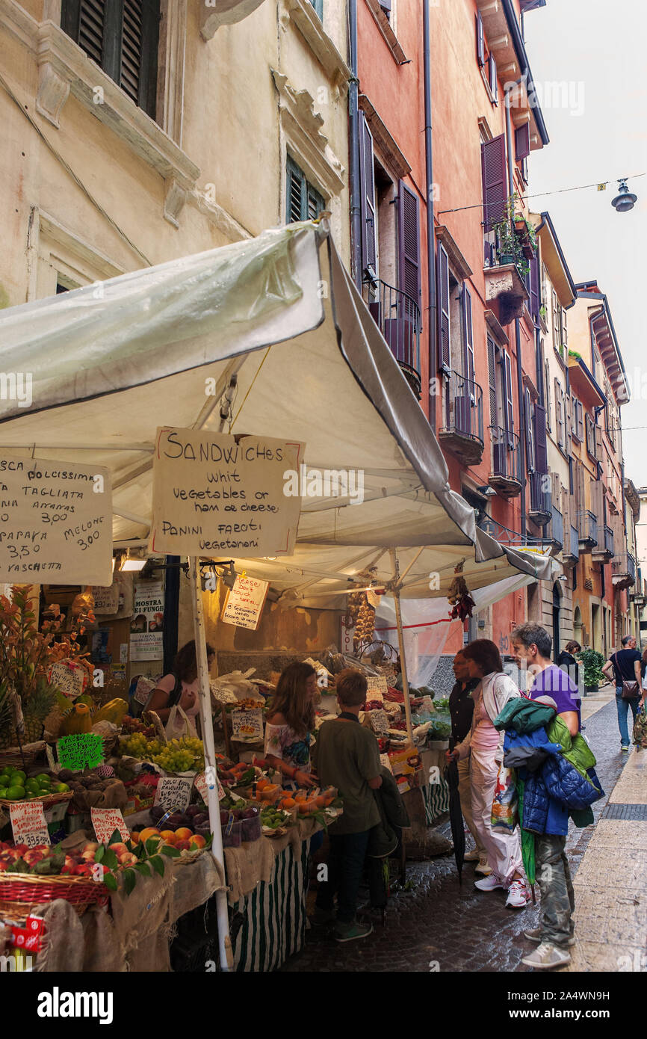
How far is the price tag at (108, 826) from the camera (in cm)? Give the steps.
Edge pixels: (92, 826), (127, 826)
Real span ≈ 15.2 cm
Span in pixels = 127 − 92 = 35 px
Focal length ≈ 770 px
Distance from the camera = focal length × real span ÷ span in pixels = 770 × 15.2 ÷ 35 = 334.4 cm
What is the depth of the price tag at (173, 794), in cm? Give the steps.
Edge pixels: (155, 793), (191, 793)
Real span ≈ 18.9 cm
Span in pixels = 191 − 155 = 36 px
Distance from the camera = focal length × real span ÷ span in pixels = 770 × 18.9 ÷ 36 = 404.2 cm
